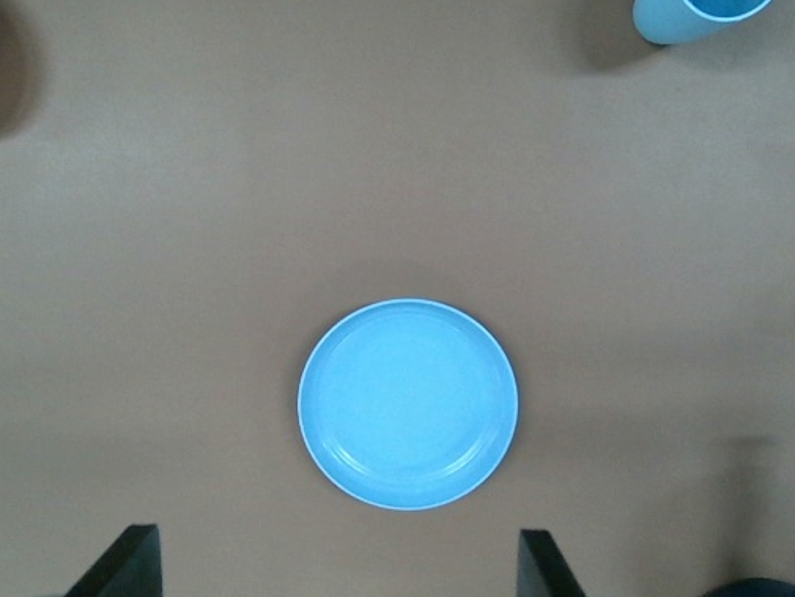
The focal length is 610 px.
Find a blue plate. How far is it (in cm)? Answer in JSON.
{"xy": [406, 399], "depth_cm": 56.6}
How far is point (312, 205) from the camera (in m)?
0.542
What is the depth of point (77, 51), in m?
0.523
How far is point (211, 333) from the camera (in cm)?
56.3
